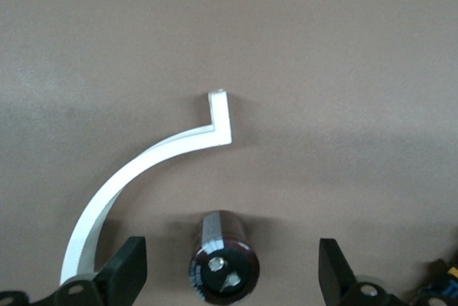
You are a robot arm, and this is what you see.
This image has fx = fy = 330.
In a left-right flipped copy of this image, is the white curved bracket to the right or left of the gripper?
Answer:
Right.
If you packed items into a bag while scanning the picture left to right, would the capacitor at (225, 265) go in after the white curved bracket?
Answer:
Yes.
